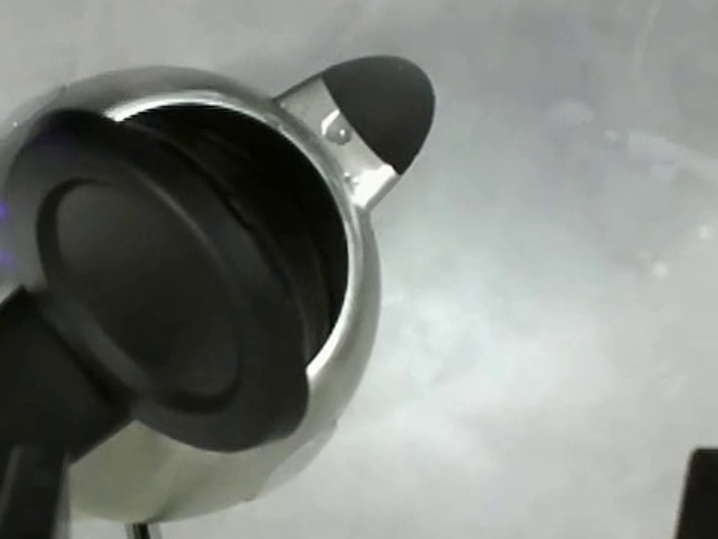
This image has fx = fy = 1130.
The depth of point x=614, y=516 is 21.6 inches.
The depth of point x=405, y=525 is 20.4 inches.
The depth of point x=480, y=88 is 21.6 inches.
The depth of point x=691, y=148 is 22.6 inches.
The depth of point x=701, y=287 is 22.4 inches.
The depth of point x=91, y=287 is 9.9 inches.
